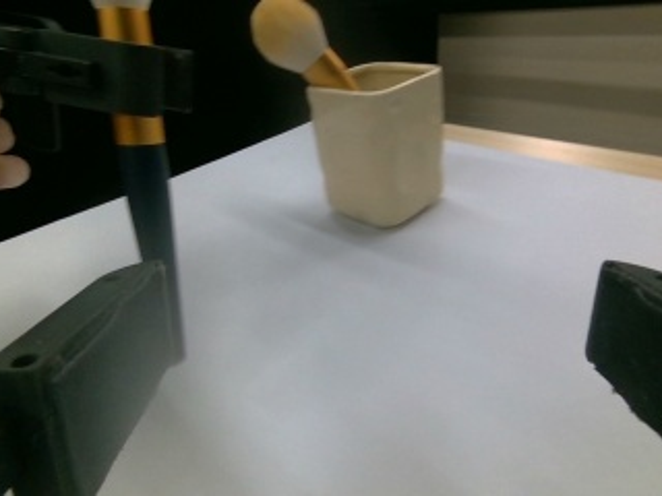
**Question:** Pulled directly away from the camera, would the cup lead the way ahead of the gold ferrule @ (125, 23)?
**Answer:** Yes

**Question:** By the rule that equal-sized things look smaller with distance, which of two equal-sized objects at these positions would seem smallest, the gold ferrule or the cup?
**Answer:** The cup

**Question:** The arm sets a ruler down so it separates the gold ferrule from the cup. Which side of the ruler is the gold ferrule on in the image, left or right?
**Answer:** Left

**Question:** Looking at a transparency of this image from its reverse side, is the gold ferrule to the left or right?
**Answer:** Right

